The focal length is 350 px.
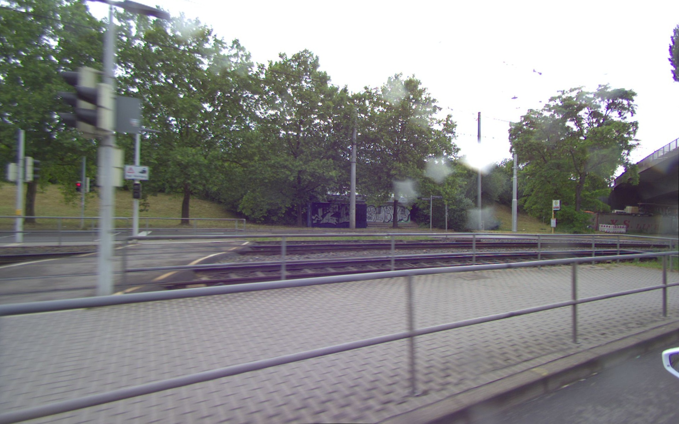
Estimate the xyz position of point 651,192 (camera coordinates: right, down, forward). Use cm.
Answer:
(5214, -366, 5858)

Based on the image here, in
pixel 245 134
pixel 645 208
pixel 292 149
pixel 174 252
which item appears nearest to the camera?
pixel 174 252

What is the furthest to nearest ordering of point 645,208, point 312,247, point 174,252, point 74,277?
1. point 645,208
2. point 312,247
3. point 174,252
4. point 74,277

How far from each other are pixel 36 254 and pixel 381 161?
82.6ft

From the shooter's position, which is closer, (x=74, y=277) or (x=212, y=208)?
(x=74, y=277)

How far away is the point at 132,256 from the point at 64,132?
15975mm

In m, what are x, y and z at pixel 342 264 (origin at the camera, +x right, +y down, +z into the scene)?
(0.03, 1.36, 9.85)

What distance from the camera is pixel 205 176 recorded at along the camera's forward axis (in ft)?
79.1

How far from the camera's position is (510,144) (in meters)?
42.2

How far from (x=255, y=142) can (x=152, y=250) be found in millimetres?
17126

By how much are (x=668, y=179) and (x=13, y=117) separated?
235 feet

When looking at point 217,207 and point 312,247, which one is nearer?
point 312,247

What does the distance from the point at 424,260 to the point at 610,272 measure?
4.81 meters

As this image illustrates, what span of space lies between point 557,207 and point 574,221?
2.26m

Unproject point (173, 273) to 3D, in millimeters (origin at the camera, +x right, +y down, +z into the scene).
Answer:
(-3466, 1160, 7156)

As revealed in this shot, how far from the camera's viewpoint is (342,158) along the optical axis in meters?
33.1

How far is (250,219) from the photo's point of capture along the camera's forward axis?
1599 inches

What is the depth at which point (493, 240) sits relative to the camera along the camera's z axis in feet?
64.8

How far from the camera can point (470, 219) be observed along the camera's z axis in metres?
32.0

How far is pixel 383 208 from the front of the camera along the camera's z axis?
48.5 m

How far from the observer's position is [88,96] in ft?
14.5

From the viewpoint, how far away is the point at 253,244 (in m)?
13.6

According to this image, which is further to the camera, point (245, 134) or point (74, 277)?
point (245, 134)
